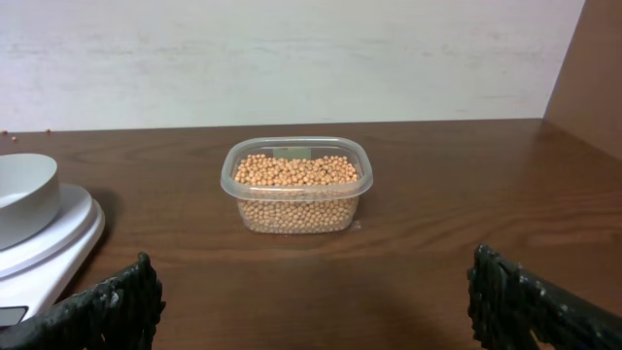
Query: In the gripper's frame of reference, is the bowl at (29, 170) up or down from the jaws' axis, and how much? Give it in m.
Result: 0.063 m down
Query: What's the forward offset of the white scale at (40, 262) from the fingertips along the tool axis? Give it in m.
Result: 0.153 m
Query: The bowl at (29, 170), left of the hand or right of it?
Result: left
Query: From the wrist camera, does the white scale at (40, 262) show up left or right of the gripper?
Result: left
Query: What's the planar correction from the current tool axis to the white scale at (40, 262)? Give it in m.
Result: 0.246 m left and 0.121 m down
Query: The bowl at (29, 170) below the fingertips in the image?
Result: no
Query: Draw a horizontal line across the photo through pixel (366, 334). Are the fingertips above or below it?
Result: above
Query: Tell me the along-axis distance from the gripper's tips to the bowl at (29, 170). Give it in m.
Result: 0.227 m
